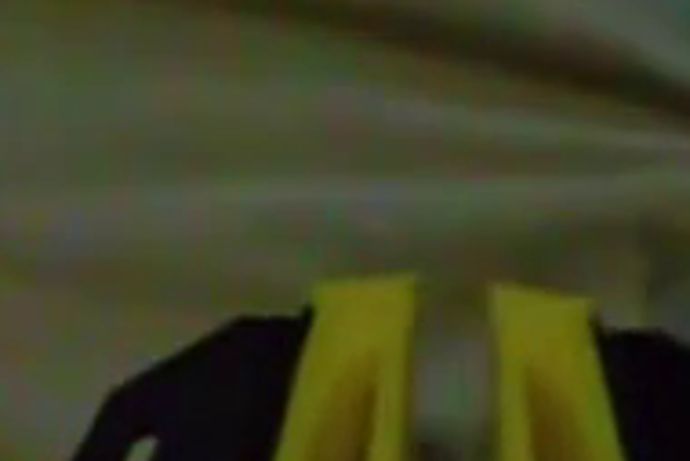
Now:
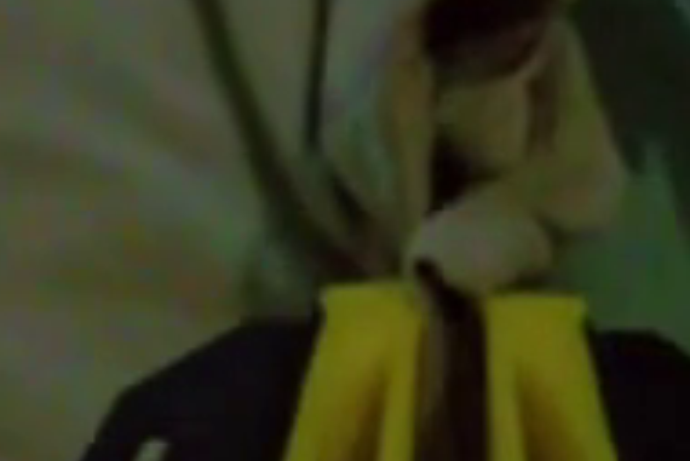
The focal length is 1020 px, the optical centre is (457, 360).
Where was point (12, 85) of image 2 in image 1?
[72, 181]
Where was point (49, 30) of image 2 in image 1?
[100, 124]
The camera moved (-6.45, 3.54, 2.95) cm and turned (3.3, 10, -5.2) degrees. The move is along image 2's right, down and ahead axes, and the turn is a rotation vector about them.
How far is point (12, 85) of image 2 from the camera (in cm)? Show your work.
In image 1: (72, 181)
Lens distortion: too large to triangulate
Estimated depth ≈ 38.5 cm
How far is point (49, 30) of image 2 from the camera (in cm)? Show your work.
In image 1: (100, 124)
Lens distortion: too large to triangulate
Estimated depth ≈ 40.2 cm
